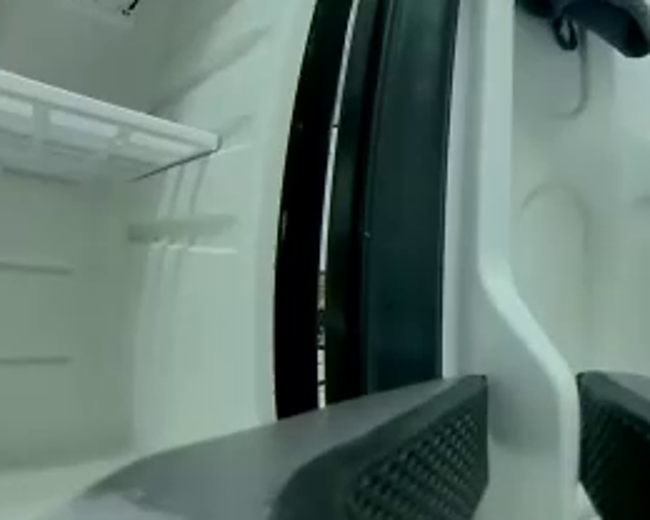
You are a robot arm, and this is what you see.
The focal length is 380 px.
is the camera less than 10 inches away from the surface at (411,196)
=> yes
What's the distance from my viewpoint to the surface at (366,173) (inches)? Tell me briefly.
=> The surface at (366,173) sits about 4.6 inches away.
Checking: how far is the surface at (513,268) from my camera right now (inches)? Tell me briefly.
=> 5.1 inches or so.
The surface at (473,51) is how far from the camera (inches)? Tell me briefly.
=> About 4.4 inches.
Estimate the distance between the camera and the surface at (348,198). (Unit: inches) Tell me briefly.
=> Somewhere near 4.8 inches.
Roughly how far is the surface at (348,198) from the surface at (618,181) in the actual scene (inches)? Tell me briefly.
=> Just about 4.7 inches.
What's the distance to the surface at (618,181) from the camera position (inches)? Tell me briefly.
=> Maybe 5.1 inches.
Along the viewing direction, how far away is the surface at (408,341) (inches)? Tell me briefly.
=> Approximately 4.6 inches.
